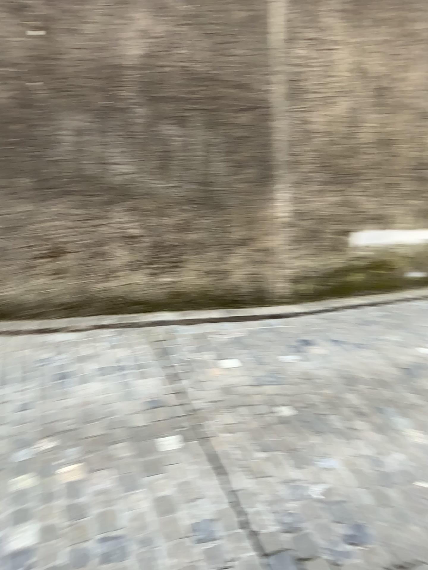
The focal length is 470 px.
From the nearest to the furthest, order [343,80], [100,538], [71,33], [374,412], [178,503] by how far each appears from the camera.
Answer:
[100,538]
[178,503]
[374,412]
[71,33]
[343,80]

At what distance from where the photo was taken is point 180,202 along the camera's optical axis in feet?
10.8

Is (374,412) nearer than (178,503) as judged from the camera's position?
No

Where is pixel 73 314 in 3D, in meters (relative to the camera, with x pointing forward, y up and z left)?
(3.33, -0.21, 0.99)

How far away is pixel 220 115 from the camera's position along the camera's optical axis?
3215mm

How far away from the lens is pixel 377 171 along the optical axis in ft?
12.2

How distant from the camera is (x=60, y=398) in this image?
94.1 inches

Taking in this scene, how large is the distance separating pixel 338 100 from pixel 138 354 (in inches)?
90.5

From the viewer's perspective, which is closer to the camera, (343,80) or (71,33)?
(71,33)

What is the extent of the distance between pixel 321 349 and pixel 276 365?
38 centimetres

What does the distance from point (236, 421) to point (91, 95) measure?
219cm

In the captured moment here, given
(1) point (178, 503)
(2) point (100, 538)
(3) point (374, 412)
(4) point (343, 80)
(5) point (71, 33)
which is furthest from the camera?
(4) point (343, 80)

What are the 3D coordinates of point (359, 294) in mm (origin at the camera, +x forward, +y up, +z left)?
(3891, -87, -1180)

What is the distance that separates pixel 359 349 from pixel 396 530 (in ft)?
4.72

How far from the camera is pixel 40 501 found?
69.3 inches

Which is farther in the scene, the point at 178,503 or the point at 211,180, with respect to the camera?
the point at 211,180

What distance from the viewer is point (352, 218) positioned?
3.70 metres

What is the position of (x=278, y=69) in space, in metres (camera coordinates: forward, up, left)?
(3.24, 1.46, -0.44)

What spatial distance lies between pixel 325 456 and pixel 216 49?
2566 mm

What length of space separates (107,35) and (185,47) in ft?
1.61

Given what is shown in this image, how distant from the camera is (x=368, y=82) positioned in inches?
138

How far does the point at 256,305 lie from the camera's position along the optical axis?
3.61m

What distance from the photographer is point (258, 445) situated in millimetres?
2092
